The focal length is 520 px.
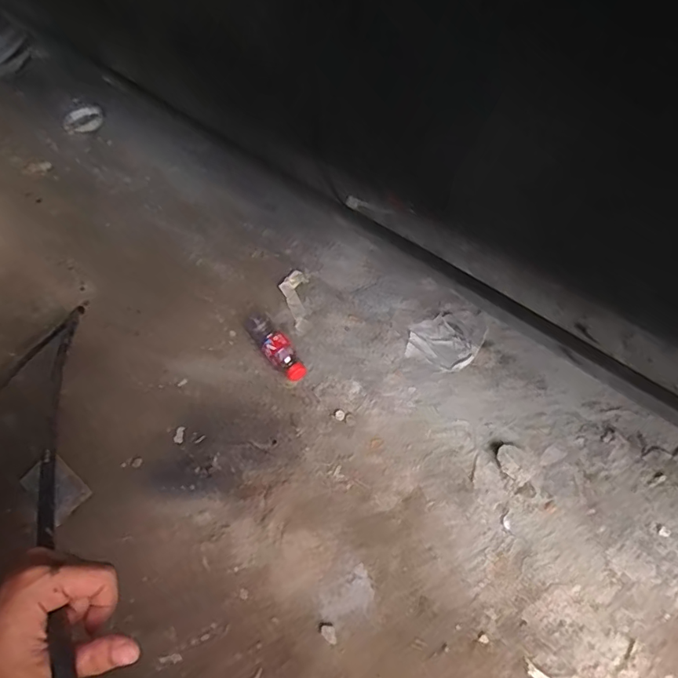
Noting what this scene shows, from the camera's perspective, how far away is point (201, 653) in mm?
698

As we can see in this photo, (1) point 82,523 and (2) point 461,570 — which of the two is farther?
(1) point 82,523

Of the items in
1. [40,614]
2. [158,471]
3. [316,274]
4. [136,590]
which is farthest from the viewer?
[316,274]

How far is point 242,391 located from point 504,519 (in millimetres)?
459

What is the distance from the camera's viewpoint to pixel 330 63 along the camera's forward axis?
1163 mm

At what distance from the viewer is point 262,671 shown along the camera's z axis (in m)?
0.679

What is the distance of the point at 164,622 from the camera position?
0.726 meters

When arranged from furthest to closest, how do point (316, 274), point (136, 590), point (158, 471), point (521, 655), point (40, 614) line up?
point (316, 274) > point (158, 471) > point (136, 590) > point (521, 655) > point (40, 614)

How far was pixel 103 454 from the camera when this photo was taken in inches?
34.32

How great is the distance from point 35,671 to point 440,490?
21.98 inches

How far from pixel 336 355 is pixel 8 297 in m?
0.665

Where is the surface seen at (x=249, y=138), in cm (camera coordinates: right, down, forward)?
(-20.8, -46.4, 120.2)

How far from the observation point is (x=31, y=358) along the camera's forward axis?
963 millimetres

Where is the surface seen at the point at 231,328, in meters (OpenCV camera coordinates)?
(-0.201, -0.020, 0.975)

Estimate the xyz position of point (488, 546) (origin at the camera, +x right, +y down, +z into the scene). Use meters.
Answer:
(0.212, 0.294, 0.736)

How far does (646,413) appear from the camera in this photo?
0.803m

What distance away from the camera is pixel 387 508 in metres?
0.767

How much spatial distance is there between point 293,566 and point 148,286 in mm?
666

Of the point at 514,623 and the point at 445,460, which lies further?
the point at 445,460

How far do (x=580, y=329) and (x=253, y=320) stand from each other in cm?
54.9

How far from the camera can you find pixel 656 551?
0.713 meters

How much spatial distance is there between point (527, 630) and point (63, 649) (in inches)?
22.48

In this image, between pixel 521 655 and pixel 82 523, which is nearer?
pixel 521 655
